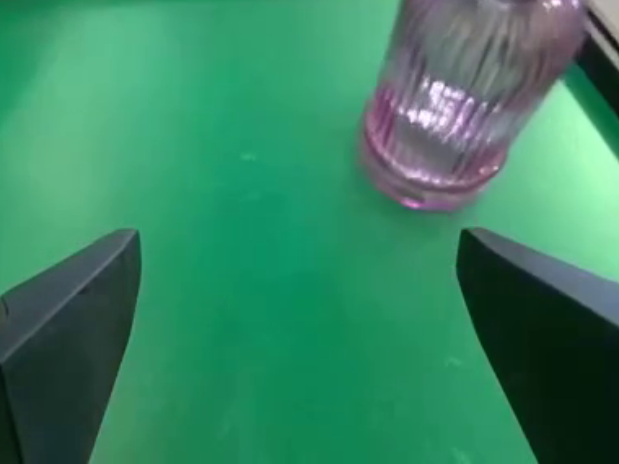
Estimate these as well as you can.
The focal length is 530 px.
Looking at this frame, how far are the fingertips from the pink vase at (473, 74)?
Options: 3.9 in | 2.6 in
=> 3.9 in
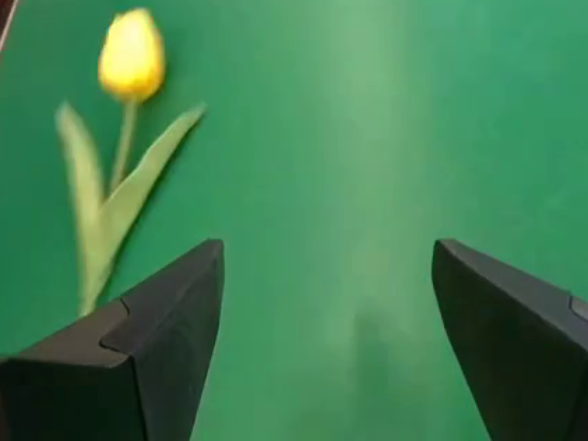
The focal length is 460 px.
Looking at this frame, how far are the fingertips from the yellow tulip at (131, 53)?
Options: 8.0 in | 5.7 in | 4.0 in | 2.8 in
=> 8.0 in
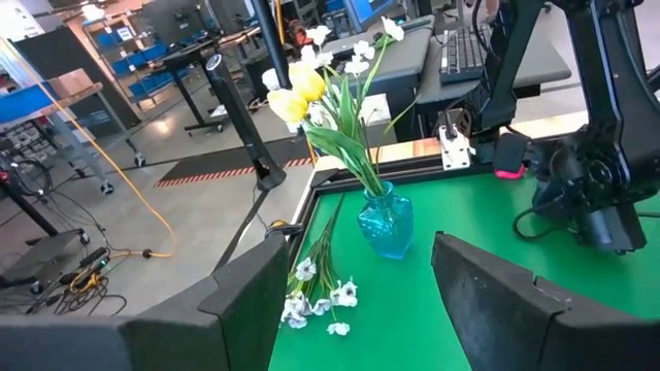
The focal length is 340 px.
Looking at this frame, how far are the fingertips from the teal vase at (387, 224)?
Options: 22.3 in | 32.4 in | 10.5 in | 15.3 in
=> 15.3 in
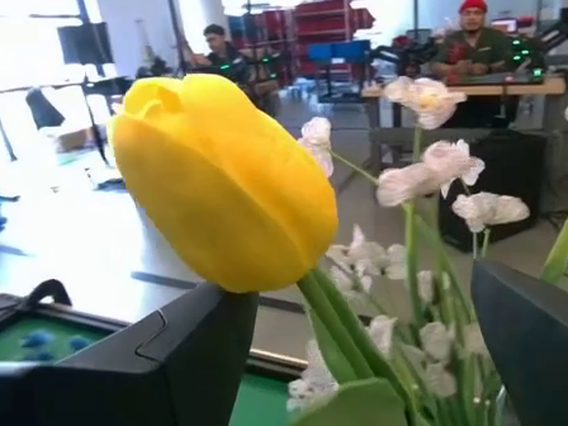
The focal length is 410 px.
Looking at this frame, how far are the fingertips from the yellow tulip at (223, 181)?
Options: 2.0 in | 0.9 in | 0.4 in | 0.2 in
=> 2.0 in
